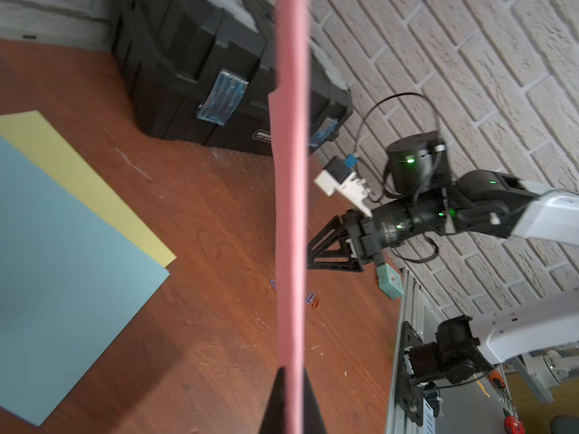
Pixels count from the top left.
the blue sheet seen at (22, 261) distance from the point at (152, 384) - 0.149 m
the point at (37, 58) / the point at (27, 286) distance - 0.272 m
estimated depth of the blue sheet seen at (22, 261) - 0.222 m
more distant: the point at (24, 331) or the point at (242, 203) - the point at (242, 203)
